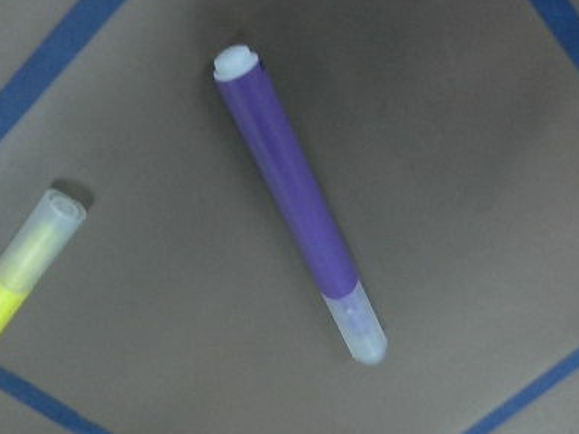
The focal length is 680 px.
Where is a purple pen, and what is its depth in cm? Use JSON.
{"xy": [244, 81], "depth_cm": 21.2}
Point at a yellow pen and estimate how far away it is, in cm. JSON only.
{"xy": [56, 217], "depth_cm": 22.7}
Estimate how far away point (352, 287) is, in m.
0.26
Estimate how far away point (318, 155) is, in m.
0.24
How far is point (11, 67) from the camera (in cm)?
21.3
